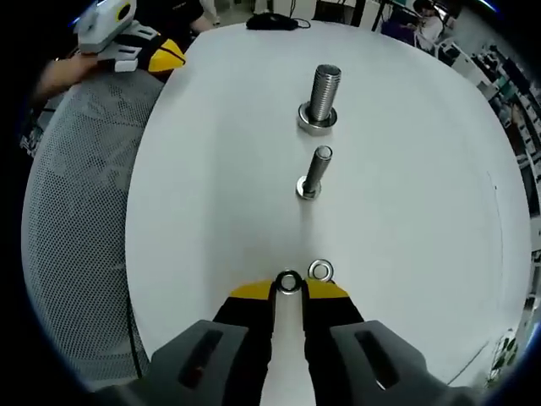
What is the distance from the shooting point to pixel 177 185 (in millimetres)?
150

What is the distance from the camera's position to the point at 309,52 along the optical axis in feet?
0.700

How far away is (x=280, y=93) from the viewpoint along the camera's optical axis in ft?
0.590

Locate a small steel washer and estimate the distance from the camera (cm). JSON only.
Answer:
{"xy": [288, 282], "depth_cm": 12.5}

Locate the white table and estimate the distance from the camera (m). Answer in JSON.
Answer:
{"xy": [211, 211], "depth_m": 0.142}

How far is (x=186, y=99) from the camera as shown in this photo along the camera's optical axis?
18.5 cm

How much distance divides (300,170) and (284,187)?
0.021m

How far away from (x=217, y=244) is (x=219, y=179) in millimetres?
56

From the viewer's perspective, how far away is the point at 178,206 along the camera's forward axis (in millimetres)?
144

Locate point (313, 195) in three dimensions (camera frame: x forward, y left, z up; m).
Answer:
(0.143, -0.027, 0.005)

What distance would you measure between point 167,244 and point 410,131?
0.293m

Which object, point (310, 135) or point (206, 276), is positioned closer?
point (206, 276)

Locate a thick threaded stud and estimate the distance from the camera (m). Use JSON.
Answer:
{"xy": [320, 97], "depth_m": 0.124}

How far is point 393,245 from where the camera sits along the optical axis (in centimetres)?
13.1

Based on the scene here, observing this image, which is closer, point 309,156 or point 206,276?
point 206,276

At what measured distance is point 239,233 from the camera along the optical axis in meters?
0.137

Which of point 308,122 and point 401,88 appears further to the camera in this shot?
point 401,88

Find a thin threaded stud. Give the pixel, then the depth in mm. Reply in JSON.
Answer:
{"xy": [314, 173], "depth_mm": 114}

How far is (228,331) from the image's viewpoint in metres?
0.057

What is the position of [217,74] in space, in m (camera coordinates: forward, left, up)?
(0.198, 0.090, 0.185)

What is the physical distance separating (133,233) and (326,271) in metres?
0.188
